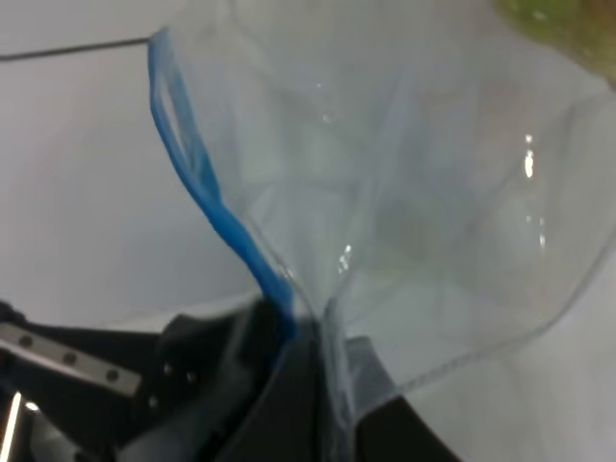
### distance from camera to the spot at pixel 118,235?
87.3 centimetres

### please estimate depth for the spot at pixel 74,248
87.1 centimetres

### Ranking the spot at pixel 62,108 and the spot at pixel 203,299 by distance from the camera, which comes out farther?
the spot at pixel 203,299

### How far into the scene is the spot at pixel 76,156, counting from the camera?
79.1 centimetres

